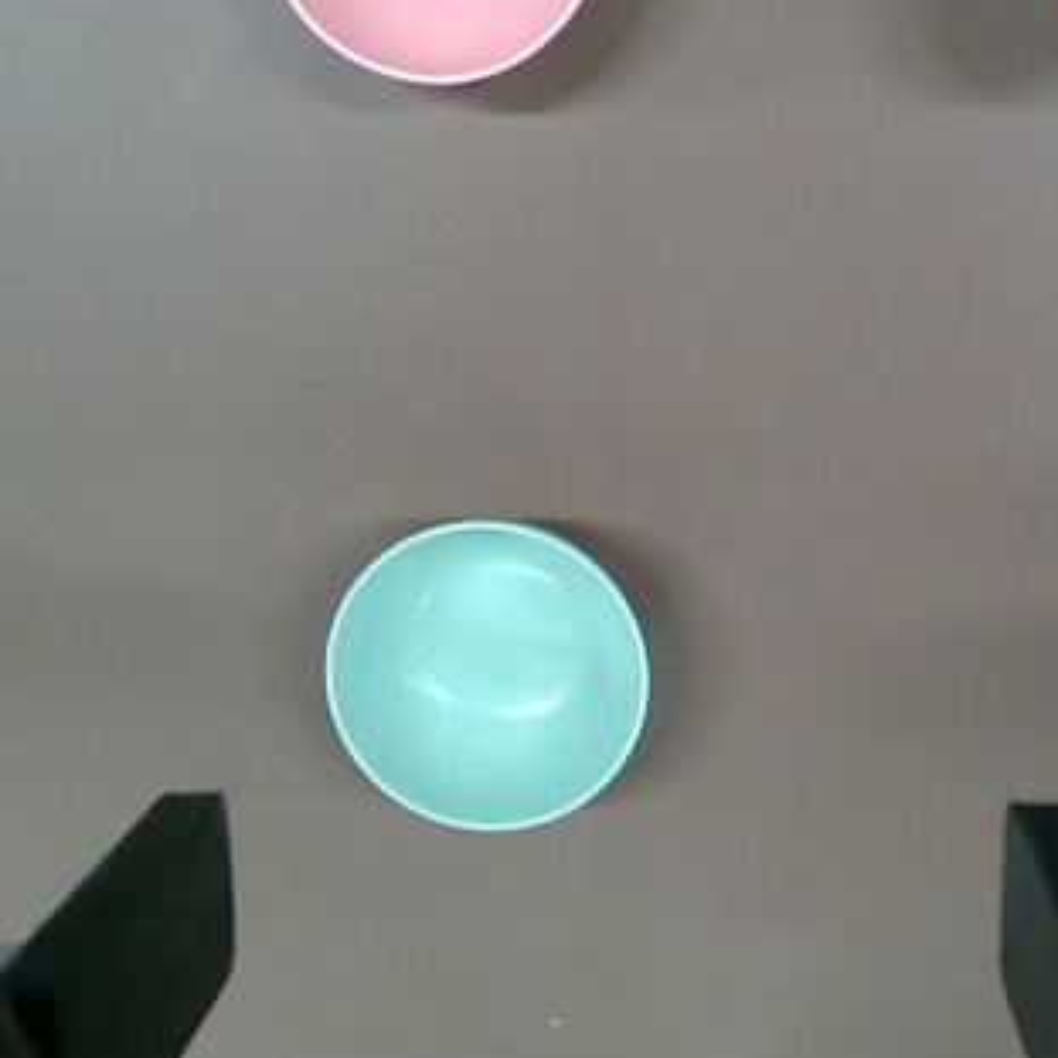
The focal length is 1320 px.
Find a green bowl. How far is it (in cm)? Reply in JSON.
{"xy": [484, 637], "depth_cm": 59.1}
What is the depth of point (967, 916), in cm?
61.5
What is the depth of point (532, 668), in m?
0.593
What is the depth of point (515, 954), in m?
0.621
